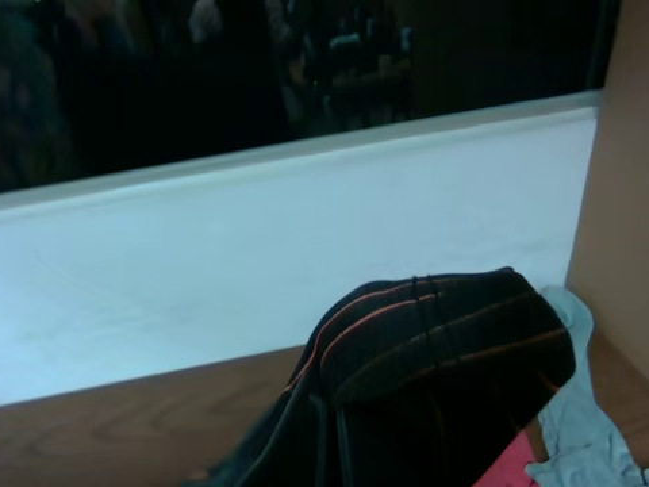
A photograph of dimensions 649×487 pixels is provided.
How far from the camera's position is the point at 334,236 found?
71.0 cm

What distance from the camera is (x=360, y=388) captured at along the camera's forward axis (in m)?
0.084

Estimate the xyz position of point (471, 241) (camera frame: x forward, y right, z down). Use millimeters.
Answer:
(757, 254, -3)

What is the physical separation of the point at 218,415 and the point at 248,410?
50 mm

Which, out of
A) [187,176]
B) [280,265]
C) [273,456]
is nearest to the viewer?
[273,456]

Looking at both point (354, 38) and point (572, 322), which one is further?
point (572, 322)

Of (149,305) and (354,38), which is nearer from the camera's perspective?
(354,38)

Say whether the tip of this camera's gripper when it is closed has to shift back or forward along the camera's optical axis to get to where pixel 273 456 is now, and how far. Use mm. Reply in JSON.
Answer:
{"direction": "back", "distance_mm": 33}

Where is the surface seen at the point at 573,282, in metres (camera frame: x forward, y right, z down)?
(0.804, 0.462, 0.071)

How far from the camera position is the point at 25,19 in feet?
1.864

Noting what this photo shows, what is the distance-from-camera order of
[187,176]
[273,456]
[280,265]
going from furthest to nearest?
[280,265], [187,176], [273,456]

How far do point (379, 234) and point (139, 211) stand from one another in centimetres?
37.0

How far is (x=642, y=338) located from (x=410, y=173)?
0.442 meters

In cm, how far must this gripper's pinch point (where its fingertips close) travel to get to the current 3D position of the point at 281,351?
75.8

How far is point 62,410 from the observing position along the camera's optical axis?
780 mm

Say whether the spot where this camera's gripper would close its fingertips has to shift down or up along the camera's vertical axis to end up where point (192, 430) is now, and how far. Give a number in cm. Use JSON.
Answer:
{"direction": "down", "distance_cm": 26.9}

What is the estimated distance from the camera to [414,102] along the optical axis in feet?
2.278

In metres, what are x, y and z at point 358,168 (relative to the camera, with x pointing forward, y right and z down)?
(0.659, 0.052, -0.113)

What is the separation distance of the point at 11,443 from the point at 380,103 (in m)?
0.830

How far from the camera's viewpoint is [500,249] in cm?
77.8

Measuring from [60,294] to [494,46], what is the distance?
78.1 centimetres

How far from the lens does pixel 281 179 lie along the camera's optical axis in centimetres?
65.1

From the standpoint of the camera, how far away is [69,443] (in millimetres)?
722

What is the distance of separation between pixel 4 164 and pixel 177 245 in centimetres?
28.1

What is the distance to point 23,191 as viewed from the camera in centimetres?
66.6

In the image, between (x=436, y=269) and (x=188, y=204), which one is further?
(x=436, y=269)

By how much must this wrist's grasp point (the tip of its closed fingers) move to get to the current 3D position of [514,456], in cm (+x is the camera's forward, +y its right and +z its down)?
(49.5, 25.7, 25.5)
